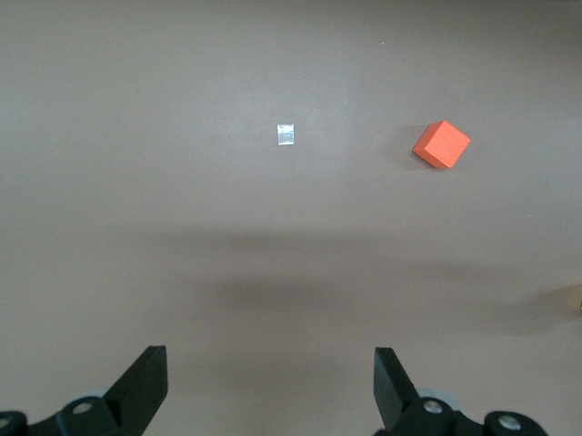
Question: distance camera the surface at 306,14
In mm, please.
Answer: 506 millimetres.

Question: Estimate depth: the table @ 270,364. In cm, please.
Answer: 58.7 centimetres.

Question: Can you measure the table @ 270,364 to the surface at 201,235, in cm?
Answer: 24.4 centimetres.

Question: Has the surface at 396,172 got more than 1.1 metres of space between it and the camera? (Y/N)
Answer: N.

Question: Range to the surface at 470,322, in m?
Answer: 0.590 metres.

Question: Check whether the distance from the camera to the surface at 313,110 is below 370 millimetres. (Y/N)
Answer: N.

